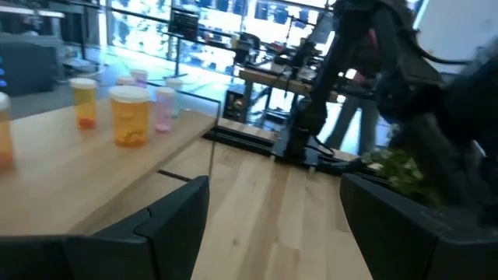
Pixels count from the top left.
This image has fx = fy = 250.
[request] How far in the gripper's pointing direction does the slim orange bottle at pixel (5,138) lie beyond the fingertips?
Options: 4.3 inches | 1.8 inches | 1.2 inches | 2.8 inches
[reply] 4.3 inches
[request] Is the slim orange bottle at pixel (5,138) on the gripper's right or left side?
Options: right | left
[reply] left
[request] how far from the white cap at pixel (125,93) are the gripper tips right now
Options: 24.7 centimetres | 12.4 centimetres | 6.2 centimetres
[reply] 24.7 centimetres
